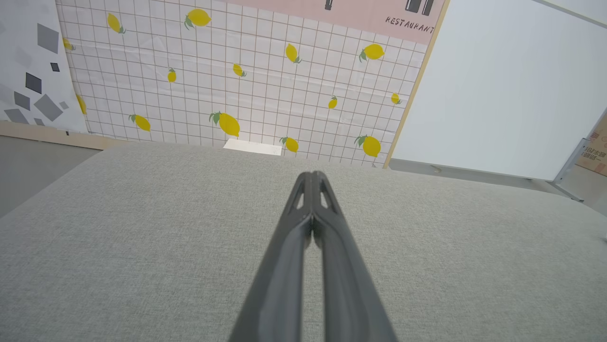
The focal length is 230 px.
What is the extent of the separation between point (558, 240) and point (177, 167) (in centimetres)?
61.6

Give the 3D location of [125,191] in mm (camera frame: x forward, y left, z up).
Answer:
(307, 237, -39)

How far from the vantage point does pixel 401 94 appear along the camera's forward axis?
88.4 centimetres

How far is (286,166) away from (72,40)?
941 millimetres

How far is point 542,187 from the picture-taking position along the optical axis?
1.33m

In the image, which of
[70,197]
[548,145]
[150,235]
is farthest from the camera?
[548,145]

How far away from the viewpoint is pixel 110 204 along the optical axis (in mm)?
283

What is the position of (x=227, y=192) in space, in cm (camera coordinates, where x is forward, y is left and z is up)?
(33.0, 10.5, -4.2)

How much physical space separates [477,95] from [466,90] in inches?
2.50

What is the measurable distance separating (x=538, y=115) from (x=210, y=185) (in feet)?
5.13

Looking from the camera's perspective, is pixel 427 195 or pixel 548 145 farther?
pixel 548 145

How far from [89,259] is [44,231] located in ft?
0.25

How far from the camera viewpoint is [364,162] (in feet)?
3.32

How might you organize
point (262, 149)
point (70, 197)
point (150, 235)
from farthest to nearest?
point (262, 149) > point (70, 197) > point (150, 235)

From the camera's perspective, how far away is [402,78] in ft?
2.80

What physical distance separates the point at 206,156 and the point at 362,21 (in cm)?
68.3

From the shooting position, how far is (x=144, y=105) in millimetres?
886

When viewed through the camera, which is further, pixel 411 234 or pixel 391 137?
pixel 391 137

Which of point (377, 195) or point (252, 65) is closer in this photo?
point (377, 195)

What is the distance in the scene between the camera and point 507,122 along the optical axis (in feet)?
3.73

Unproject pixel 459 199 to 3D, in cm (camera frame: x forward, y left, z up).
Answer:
(40.8, -28.0, -6.5)

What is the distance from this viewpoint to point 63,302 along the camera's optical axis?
0.18 metres

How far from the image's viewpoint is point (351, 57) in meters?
0.82
